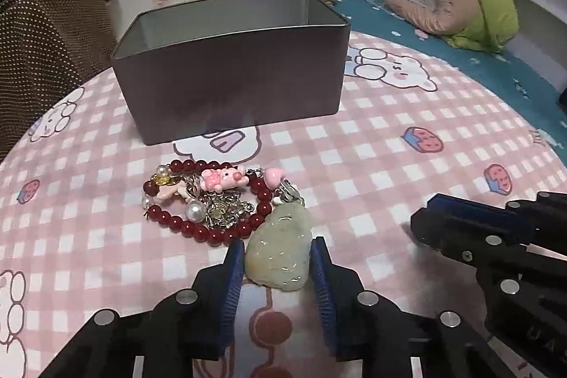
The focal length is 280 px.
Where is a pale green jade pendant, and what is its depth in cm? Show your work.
Position in the image: (279, 255)
Edge pixels: (253, 232), (312, 238)
Size in the image = sqrt((312 - 253)^2 + (238 - 232)^2) = 59 px
Physical size ≈ 2.7 cm
Depth = focal length * physical size / size in the image = 280 * 2.7 / 59 = 12.8 cm
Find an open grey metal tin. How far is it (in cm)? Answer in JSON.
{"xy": [233, 77], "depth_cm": 15.6}
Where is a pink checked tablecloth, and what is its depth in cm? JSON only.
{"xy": [391, 167], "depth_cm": 16.6}
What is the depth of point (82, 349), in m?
0.050
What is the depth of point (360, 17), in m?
1.104
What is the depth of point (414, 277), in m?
0.121
